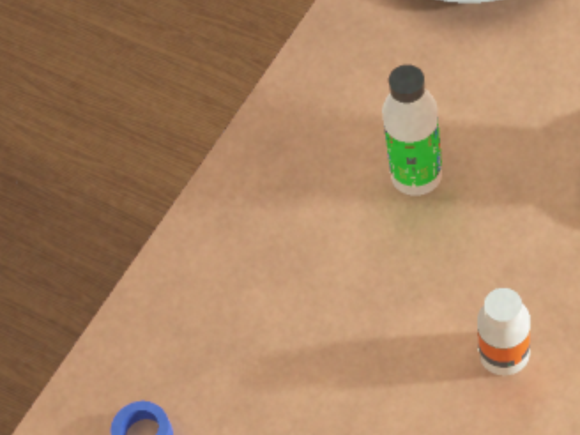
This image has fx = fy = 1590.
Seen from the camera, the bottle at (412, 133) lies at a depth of 1.34 m.
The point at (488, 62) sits 1.49 m from the camera.
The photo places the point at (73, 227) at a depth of 2.34 m.
